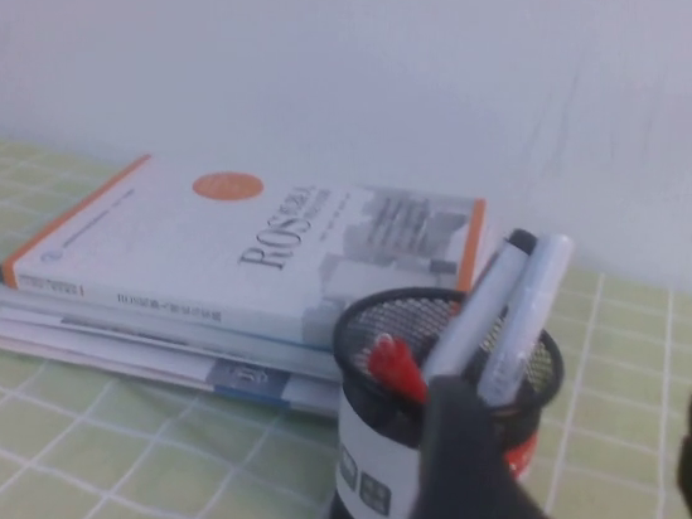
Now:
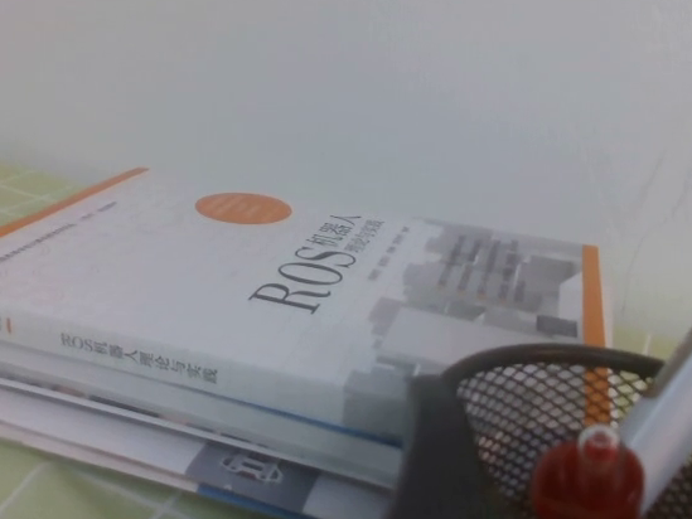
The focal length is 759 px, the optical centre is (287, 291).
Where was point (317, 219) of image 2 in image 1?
[283, 192]
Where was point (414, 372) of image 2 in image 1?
[344, 306]
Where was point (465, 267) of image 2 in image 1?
[388, 225]
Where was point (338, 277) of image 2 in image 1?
[298, 240]
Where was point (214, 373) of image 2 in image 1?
[219, 314]
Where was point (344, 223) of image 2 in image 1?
[303, 194]
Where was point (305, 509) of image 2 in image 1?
[283, 397]
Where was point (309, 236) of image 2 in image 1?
[277, 207]
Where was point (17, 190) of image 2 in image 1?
[42, 167]
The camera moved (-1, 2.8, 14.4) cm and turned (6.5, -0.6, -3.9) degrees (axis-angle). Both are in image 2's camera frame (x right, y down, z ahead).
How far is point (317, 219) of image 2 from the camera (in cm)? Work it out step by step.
In image 1: (283, 192)
Lens distortion: small
Corrected for the turn = (283, 192) rotated by (-6.5, 0.6, 3.9) degrees = (295, 279)
Shift in y = 279 − 219 = 60 px
Pixels from centre = 279 − 291 = -12 px
Depth = (focal length × move down − pixels from centre × move ahead) ÷ shift = (759 × 2.8 − (-12) × 14.4) ÷ 60 = (2125.2 − (-172.8)) ÷ 60 = 2298 ÷ 60 = 38.3 cm
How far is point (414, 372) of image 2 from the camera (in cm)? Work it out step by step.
In image 1: (344, 306)
Lens distortion: small
Corrected for the turn = (344, 306) rotated by (-6.5, 0.6, 3.9) degrees = (348, 397)
Shift in x = 348 − 414 = -66 px
Pixels from centre = 348 − 287 = 61 px
Depth = (focal length × move right − pixels from centre × move ahead) ÷ shift = (759 × (-1) − 61 × 14.4) ÷ (-66) = (-759 − 878.4) ÷ (-66) = -1637.4 ÷ (-66) = 24.8 cm
